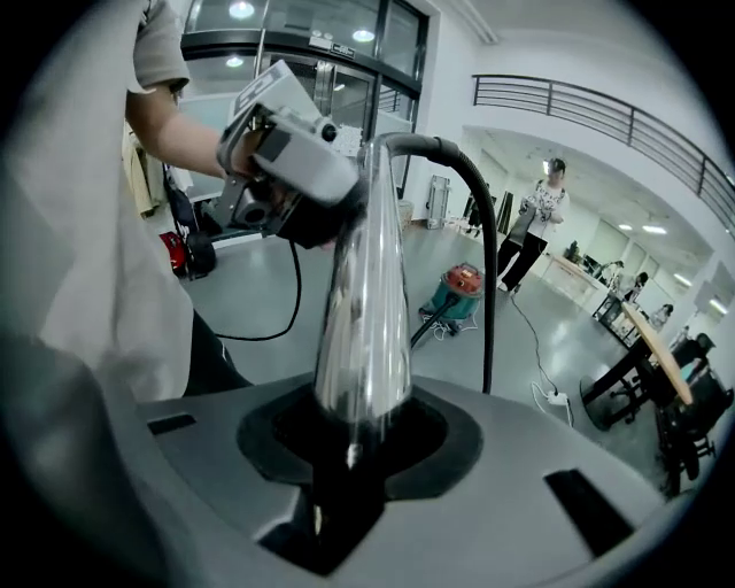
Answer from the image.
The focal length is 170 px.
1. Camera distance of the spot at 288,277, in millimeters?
1619 millimeters.
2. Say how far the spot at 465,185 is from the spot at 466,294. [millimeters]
4357 millimeters.
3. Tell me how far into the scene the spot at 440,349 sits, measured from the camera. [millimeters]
1108 millimeters.
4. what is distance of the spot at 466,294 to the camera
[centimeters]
106.9 centimeters.
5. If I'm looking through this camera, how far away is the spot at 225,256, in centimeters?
182.4 centimeters.
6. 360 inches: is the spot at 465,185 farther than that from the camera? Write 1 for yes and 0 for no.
0
